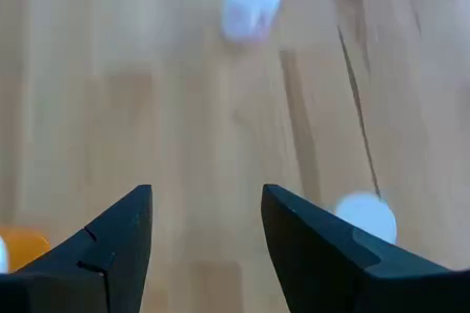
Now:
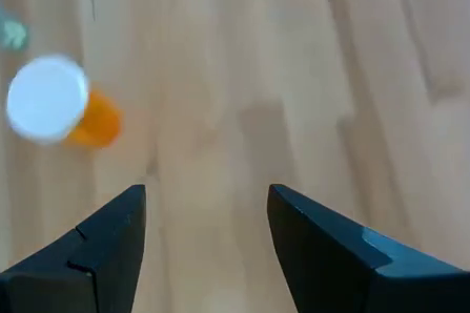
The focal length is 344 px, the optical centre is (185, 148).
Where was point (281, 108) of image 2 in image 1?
[238, 273]
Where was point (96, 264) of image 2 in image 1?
on the gripper
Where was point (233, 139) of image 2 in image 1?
[182, 304]
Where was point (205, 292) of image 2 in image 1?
out of view
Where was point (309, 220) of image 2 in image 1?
on the gripper
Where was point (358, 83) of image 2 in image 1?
hidden
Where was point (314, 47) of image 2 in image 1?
hidden
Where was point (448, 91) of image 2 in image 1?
hidden
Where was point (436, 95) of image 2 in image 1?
hidden
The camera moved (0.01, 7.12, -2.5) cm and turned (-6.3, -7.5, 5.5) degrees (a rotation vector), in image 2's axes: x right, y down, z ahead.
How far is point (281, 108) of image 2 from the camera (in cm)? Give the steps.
Same point in image 1: (238, 273)
Lens distortion: small
Corrected for the turn = (238, 273) rotated by (6.3, 7.5, -5.5) degrees = (293, 227)
Shift in y = 227 - 108 = 119 px
Pixels from centre = 227 - 148 = 79 px
Depth = (focal length * move down - pixels from centre * move ahead) / shift = (344 * 7.12 - 79 * (-2.5)) / 119 = (2449.28 - (-197.5)) / 119 = 2646.78 / 119 = 22.2 cm
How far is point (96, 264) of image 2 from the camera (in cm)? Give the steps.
Same point in image 1: it moves with the camera, so can't triangulate
Depth by eye ≈ 6.0 cm
